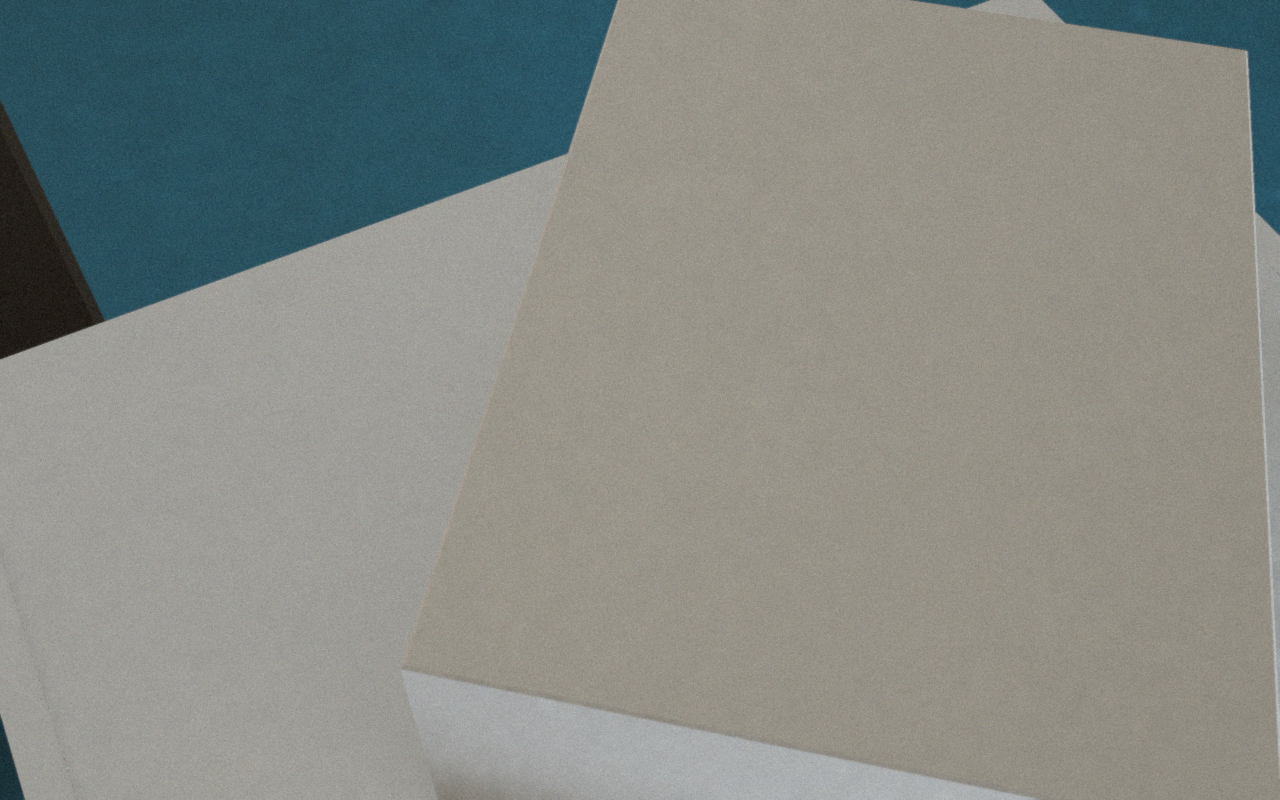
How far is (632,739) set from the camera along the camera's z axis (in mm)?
287

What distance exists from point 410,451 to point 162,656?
8.5 cm

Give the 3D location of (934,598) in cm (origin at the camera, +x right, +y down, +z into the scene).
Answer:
(6.0, 4.0, 29.2)

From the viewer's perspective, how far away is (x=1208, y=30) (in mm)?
2597

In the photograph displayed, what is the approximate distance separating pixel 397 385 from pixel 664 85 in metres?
0.117

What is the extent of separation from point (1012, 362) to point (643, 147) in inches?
4.19

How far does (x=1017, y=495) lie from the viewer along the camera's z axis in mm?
306

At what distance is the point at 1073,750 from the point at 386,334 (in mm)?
236

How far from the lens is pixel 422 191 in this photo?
7.684 feet

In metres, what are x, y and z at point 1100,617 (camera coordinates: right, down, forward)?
(0.093, 0.044, 0.290)

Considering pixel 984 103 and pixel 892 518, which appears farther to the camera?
pixel 984 103

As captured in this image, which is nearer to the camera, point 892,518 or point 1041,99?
point 892,518

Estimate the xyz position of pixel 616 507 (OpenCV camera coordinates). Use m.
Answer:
(-0.005, 0.023, 0.303)

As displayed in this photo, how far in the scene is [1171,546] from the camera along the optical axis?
300mm

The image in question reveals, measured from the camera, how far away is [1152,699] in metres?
0.280

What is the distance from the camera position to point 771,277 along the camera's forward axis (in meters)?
0.339

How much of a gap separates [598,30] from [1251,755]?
2.415 metres

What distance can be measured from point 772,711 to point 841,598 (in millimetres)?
29

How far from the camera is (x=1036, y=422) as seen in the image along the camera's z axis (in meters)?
0.317

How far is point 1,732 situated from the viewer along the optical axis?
1811mm
